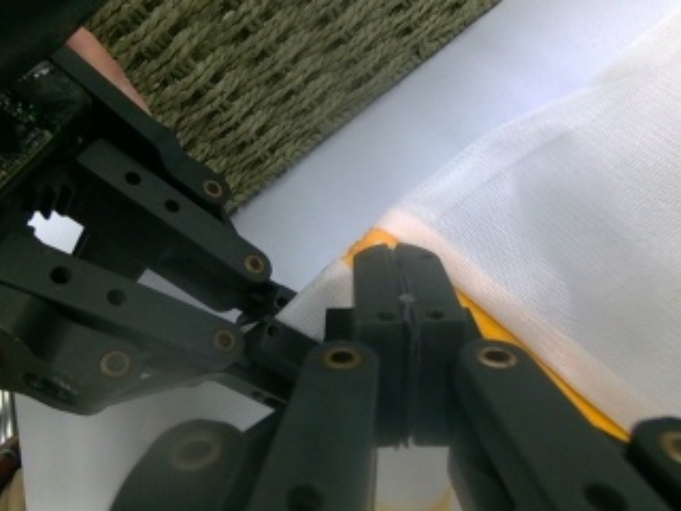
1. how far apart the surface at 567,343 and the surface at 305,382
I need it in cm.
Roughly 7.5 centimetres
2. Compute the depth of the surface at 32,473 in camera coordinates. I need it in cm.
Roughly 21.0 centimetres
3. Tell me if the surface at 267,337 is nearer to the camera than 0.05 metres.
No
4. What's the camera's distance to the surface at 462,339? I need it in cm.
Roughly 7.7 centimetres
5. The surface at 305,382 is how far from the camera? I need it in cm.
Roughly 6.3 centimetres
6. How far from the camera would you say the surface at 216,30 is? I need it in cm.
Roughly 16.2 centimetres
